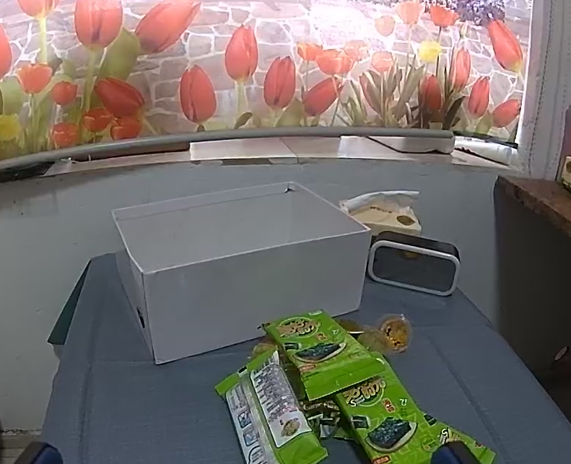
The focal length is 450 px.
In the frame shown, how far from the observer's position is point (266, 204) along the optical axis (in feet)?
2.30

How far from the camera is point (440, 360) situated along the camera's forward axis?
0.51 metres

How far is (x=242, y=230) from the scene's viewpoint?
69.6cm

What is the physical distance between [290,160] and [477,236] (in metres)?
0.49

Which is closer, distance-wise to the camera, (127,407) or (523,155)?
(127,407)

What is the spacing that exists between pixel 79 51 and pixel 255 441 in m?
0.64

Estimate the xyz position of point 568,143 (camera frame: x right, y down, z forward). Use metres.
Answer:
(0.682, -0.245, 0.909)

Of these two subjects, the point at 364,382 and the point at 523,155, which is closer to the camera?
the point at 364,382

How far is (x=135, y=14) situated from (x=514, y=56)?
79.2cm

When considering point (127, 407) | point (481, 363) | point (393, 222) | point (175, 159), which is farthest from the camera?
point (175, 159)

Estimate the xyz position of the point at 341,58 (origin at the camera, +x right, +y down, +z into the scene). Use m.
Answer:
(0.104, -0.323, 0.771)

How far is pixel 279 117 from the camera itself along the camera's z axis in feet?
2.59

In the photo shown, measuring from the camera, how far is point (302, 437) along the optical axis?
335 millimetres

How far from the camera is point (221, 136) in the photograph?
30.23 inches

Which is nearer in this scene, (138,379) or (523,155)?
(138,379)

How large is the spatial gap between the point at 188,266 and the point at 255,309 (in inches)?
4.20

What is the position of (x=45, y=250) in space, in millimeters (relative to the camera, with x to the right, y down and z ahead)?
(-467, 21, 780)

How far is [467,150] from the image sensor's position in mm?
1022

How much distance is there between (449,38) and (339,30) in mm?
247

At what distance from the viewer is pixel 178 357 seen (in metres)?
0.48

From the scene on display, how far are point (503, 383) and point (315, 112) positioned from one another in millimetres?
561

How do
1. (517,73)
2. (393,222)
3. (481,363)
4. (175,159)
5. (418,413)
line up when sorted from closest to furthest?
(418,413) → (481,363) → (393,222) → (175,159) → (517,73)

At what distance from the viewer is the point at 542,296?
1127 mm
